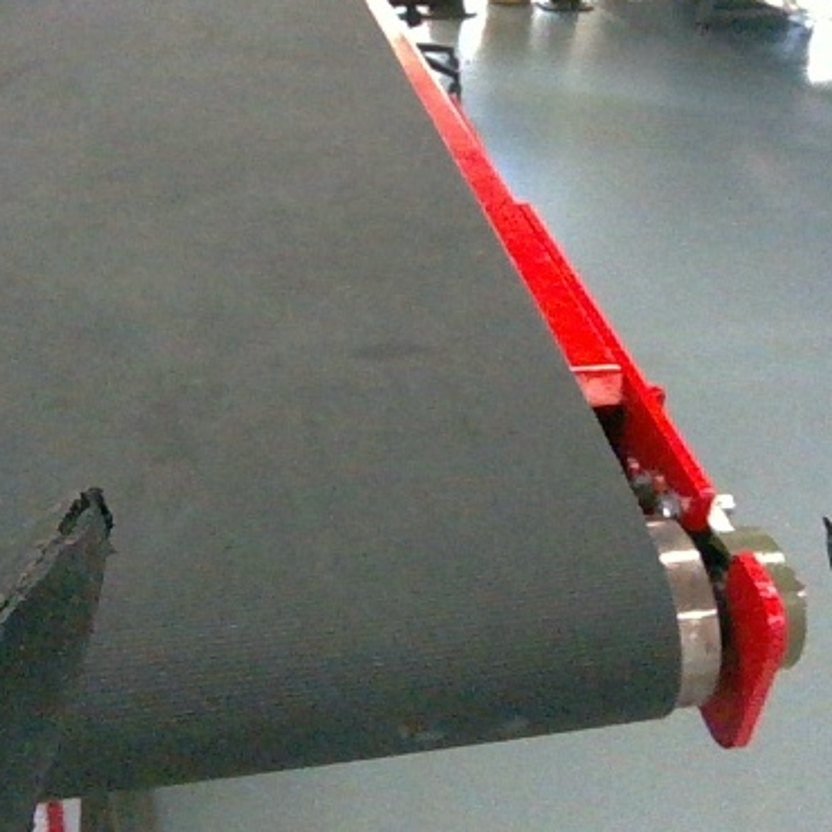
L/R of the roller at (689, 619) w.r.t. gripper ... right
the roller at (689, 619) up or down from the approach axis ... down
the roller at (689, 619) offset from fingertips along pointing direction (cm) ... 19.6
